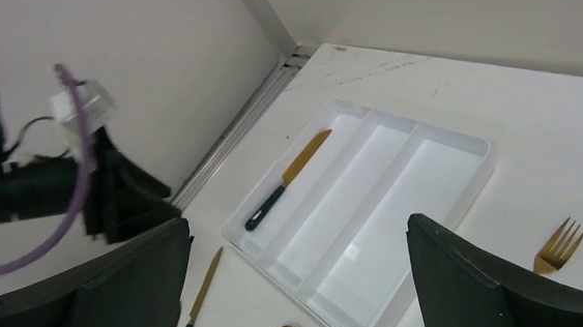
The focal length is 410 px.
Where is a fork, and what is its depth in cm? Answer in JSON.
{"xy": [562, 243], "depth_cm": 38.8}
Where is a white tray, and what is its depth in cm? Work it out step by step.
Position in the image: (329, 243)
Opposite edges: (292, 298), (428, 124)
Span in the image = sqrt((428 - 292)^2 + (298 - 124)^2) = 221 px
Real span: about 27.5 cm
Distance = focal length * real span / span in the image = 410 * 27.5 / 221 = 51.0 cm
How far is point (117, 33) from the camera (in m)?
0.687
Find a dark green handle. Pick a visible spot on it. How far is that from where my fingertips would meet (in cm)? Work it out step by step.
Where the fingertips would meet: pixel (298, 224), depth: about 14.9 cm
Dark green handle: pixel (265, 207), depth: about 59.6 cm
Ahead = object depth - fingertip depth = 59.6 - 14.9 = 44.7 cm
Right of the fingertips: about -6.3 cm
Down from the fingertips: about 3.3 cm
Total distance = sqrt(ahead^2 + right^2 + down^2) = sqrt(44.7^2 + (-6.3)^2 + 3.3^2) = 45.3 cm
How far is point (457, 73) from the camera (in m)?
0.580
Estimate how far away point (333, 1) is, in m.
0.666
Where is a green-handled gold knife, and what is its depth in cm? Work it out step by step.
Position in the image: (307, 153)
Opposite edges: (246, 230), (324, 130)
Span in the image = sqrt((324 - 246)^2 + (230 - 130)^2) = 127 px
Real span: about 19.0 cm
Distance = focal length * real span / span in the image = 410 * 19.0 / 127 = 61.3 cm
